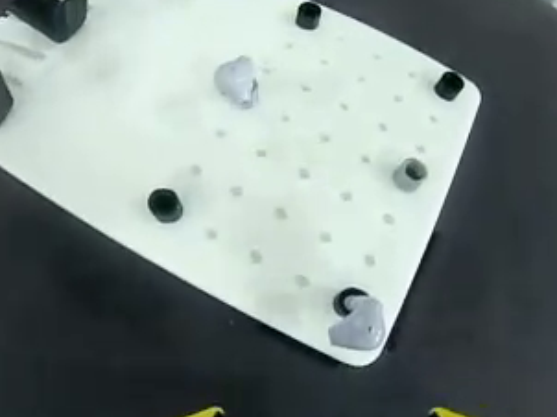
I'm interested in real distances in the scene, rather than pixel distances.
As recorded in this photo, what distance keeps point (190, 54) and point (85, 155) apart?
0.069 metres

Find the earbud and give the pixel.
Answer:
[358,327]

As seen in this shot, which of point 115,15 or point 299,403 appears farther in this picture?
point 115,15

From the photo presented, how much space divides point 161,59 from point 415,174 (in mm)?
133

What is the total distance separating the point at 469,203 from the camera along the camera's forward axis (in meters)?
0.171

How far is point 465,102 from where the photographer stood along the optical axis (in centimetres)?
18.5

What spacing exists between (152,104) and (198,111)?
2.3 centimetres

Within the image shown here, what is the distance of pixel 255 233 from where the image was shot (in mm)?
153

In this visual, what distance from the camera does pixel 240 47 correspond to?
0.606 feet

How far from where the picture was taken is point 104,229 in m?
0.151

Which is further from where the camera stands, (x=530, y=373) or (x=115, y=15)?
(x=115, y=15)

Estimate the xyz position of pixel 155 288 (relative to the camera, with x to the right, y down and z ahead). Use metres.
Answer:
(-0.050, 0.030, 0.149)

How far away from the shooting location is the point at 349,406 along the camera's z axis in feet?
0.453

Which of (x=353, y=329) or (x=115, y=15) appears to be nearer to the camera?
(x=353, y=329)

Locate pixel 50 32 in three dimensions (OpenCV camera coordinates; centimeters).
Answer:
(-12.5, -10.0, 16.9)

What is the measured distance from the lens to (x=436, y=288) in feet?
0.513

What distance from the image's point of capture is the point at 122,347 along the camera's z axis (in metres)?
0.140

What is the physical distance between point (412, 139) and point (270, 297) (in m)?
0.098
